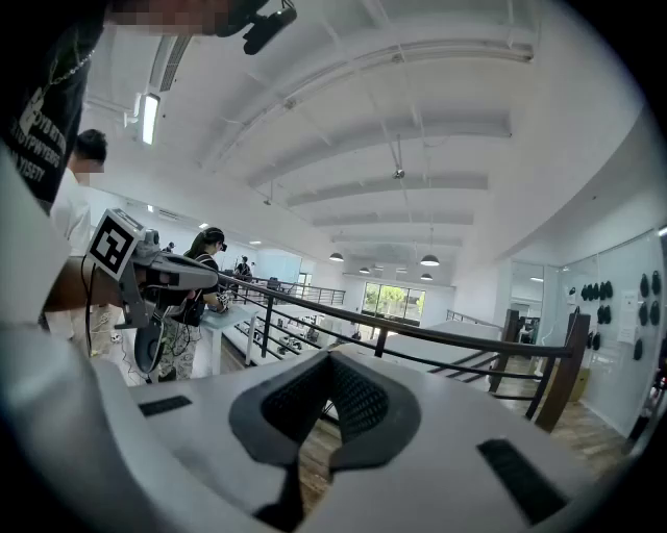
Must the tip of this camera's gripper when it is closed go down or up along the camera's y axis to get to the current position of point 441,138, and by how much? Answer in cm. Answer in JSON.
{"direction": "up", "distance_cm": 190.9}

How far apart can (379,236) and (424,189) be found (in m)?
2.958

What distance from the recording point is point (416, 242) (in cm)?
542.1

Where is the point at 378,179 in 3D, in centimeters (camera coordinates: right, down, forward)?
(104.2, -211.5, 326.8)

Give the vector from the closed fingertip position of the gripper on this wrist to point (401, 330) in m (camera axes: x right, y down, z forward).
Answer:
(0.506, 0.385, 0.957)

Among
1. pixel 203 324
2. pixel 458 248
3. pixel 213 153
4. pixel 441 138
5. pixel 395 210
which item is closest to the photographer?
pixel 203 324

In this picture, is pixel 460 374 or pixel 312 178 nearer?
pixel 460 374

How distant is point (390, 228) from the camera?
5355mm

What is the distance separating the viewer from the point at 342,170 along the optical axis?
3.158 metres

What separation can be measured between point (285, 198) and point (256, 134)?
8.527 feet

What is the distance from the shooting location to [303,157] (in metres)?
2.772

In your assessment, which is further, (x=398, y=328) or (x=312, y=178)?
(x=312, y=178)

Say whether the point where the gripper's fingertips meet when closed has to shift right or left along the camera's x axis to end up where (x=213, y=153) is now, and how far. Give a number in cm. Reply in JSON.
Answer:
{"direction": "left", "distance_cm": 248.8}

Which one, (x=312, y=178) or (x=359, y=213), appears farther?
(x=359, y=213)

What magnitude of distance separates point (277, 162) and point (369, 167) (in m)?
2.023

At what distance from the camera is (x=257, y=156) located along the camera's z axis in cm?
280.2

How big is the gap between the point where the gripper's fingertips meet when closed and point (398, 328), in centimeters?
114.9

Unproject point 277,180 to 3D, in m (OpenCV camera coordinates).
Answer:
(-1.522, -2.460, 3.807)

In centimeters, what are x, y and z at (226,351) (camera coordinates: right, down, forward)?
(-153.4, 115.5, 185.9)

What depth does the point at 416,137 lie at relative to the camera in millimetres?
1737

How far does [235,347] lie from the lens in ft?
6.486

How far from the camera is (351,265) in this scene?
7120mm

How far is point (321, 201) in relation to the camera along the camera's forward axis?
4439 mm

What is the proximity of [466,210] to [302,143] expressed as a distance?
170.13 inches

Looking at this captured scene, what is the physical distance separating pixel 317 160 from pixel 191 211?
355.1cm

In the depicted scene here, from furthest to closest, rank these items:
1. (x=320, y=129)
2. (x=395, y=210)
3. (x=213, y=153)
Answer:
1. (x=395, y=210)
2. (x=213, y=153)
3. (x=320, y=129)

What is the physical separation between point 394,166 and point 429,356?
3.497 m
